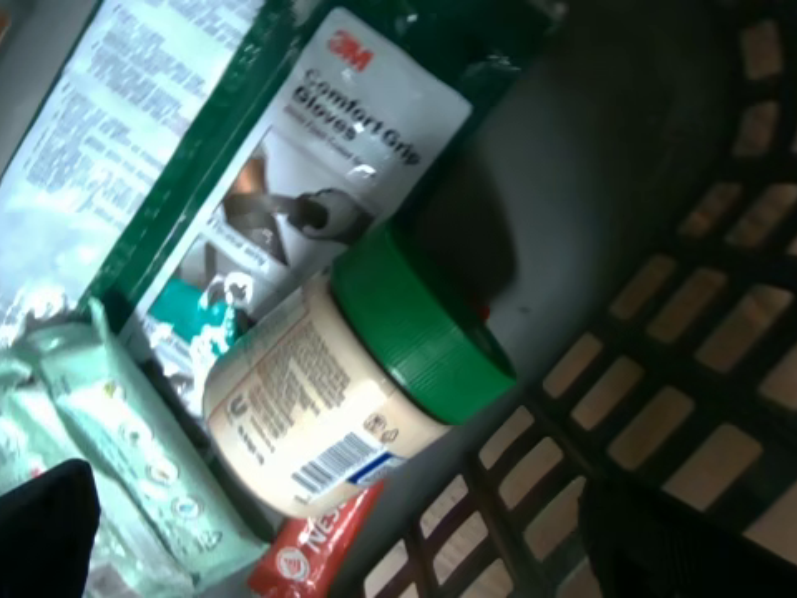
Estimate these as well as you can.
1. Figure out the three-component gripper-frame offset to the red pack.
Left: 0.6 in, then down: 5.2 in, then forward: 3.3 in.
